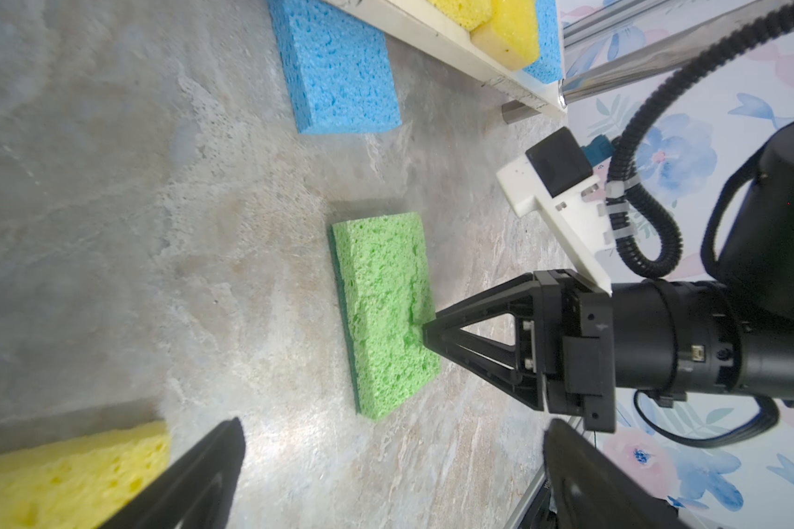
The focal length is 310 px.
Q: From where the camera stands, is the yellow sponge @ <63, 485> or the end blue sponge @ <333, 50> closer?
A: the yellow sponge
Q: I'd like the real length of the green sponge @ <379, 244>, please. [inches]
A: 4.5in
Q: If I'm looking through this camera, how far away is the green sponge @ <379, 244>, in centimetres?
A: 19.6cm
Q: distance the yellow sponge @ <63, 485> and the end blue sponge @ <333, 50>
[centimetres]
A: 20.8cm
